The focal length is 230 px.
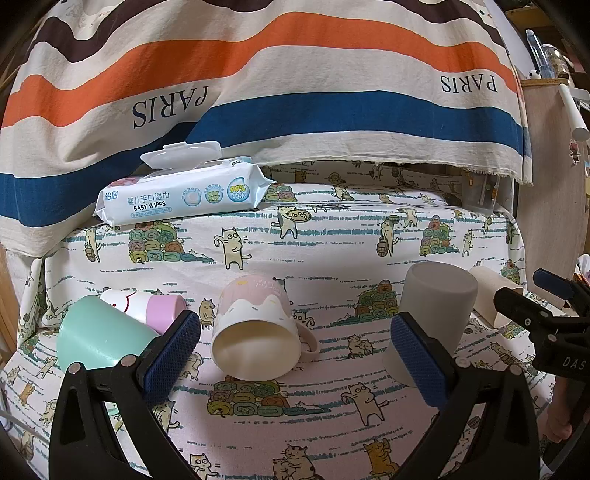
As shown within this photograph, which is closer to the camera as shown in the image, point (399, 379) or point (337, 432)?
point (337, 432)

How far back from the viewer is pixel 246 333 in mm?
182

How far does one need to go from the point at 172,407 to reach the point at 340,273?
0.247 m

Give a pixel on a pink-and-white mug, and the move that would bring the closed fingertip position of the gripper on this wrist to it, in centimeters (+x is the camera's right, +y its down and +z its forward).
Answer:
(254, 332), offset (-3.3, 3.9, 5.3)

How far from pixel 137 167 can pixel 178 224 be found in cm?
11.8

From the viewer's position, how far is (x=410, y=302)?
17.2cm

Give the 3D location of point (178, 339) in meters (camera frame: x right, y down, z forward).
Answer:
(-0.051, 0.041, 0.086)

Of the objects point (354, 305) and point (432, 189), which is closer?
point (354, 305)

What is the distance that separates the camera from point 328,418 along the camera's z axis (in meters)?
0.152

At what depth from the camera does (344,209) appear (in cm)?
27.2

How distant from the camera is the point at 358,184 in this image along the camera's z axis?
41.8 centimetres

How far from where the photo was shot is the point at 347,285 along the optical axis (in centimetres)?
29.3

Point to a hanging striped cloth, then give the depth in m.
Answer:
(295, 92), 0.262 m

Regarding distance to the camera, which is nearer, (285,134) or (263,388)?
(263,388)

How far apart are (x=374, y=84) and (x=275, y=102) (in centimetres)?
14.7

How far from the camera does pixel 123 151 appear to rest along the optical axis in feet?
0.678

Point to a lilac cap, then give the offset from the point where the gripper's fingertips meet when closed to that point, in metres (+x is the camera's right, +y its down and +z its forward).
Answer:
(165, 309), offset (-0.138, 0.033, 0.078)

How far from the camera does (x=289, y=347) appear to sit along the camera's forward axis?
190 millimetres

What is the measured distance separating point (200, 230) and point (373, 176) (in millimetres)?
346

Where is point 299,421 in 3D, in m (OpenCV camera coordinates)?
(0.005, 0.147, 0.151)

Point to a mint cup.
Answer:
[100,332]
